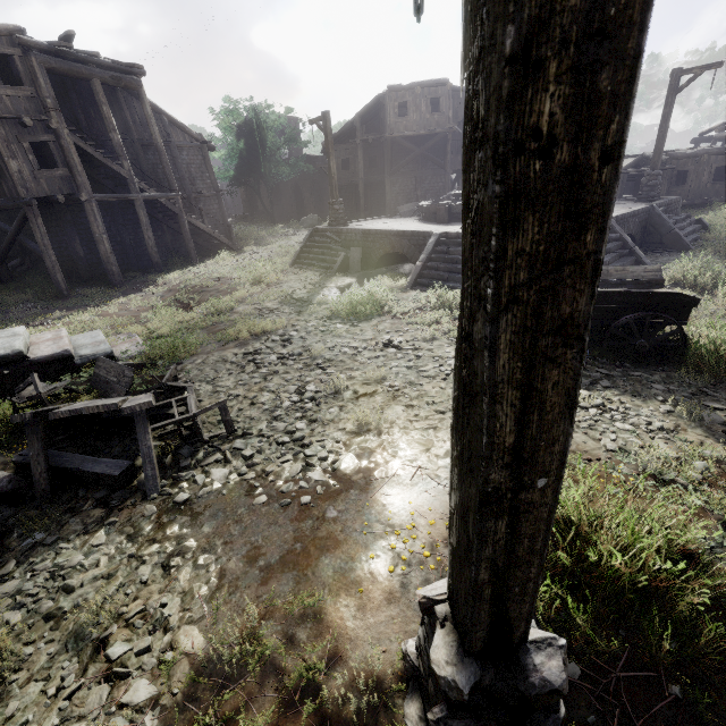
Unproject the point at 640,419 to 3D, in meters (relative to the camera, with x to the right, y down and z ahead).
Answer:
(3.80, 0.77, 4.98)

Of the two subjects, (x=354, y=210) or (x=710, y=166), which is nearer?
(x=710, y=166)

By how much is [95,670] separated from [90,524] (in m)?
1.77

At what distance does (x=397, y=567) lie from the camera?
3.35 meters

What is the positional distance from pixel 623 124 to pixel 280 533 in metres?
4.05

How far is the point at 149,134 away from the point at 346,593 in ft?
85.2

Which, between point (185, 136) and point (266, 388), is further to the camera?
point (185, 136)

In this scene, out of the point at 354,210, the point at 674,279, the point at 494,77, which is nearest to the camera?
the point at 494,77

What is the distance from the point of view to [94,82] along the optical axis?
16.1 metres

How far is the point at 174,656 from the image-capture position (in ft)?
9.20

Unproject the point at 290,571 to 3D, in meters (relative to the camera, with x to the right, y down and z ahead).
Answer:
(-0.68, 1.96, 3.41)

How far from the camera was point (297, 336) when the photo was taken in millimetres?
9016

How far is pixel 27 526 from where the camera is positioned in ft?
13.6

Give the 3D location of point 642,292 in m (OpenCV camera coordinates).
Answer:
(4.72, -1.20, 6.13)

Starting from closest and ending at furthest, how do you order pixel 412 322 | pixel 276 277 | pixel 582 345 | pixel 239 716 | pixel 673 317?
pixel 582 345, pixel 239 716, pixel 673 317, pixel 412 322, pixel 276 277

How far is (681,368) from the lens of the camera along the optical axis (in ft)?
19.5

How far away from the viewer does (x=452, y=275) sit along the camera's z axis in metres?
11.4

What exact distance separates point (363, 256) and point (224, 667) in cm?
1487

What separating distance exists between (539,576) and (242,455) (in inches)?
168

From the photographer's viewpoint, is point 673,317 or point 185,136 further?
point 185,136

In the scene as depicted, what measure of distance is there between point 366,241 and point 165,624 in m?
14.4

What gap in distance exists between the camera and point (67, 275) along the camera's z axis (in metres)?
18.8

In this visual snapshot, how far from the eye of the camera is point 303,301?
11852 mm
